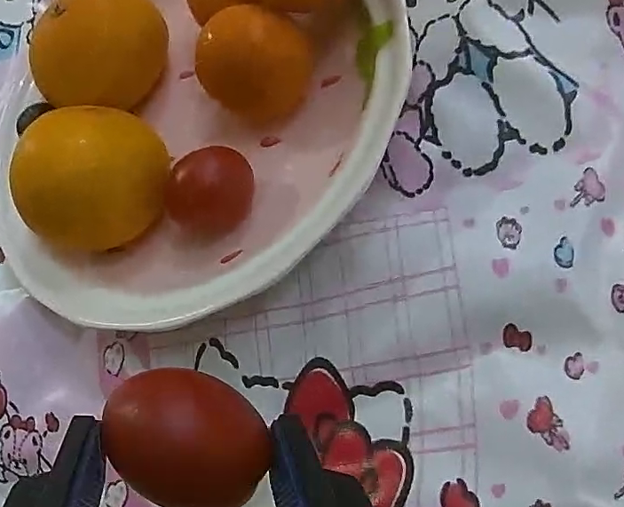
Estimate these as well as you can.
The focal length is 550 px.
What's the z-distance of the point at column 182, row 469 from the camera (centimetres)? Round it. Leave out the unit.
11
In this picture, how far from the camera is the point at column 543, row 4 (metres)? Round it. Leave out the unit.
0.17
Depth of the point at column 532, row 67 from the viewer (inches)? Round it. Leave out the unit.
6
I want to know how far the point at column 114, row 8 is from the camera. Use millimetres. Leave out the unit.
205
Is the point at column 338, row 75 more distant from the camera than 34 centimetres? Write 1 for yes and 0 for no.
0
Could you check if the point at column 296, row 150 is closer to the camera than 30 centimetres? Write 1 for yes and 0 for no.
1
